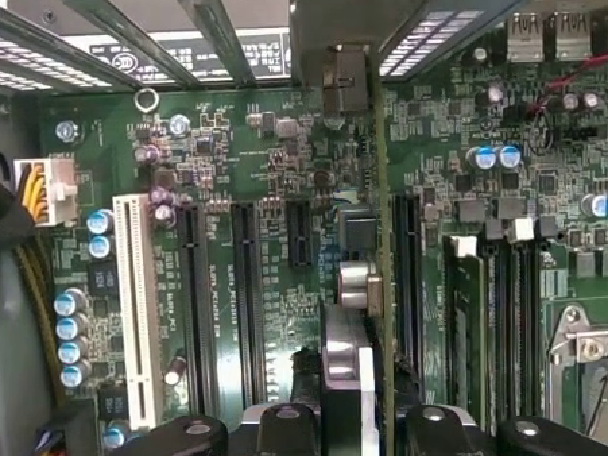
What distance is the point at [584, 358] from the camera at?
Answer: about 0.208 m
I want to know how far the point at [27, 418] is from the point at [584, 358].
Answer: about 0.212 m
what is distance between the point at [581, 224] and the point at [286, 346]
Answer: about 0.126 m
Which one is less deep in the scene, the point at [10, 383] or the point at [201, 6]?
Answer: the point at [201, 6]
Where along the depth axis is the point at [581, 224], counting from the camera?
Answer: about 0.207 m
